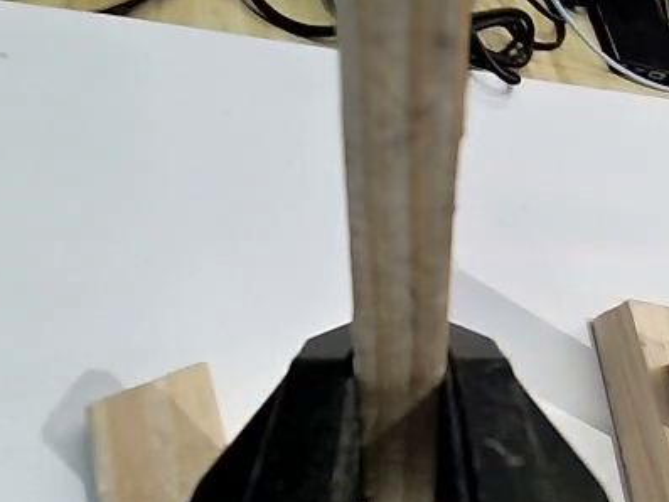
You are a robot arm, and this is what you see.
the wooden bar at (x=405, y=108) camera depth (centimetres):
5
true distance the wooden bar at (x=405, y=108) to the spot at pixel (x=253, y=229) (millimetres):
190
